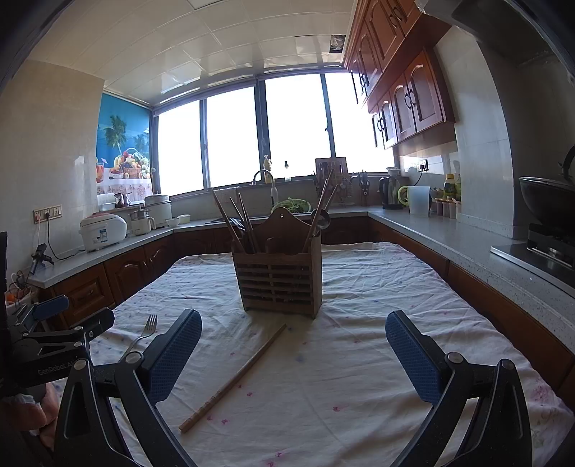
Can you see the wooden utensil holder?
Yes.
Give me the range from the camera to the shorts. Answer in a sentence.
I don't see the shorts anywhere in the frame.
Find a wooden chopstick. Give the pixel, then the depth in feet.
<235, 377>, 0.8 feet
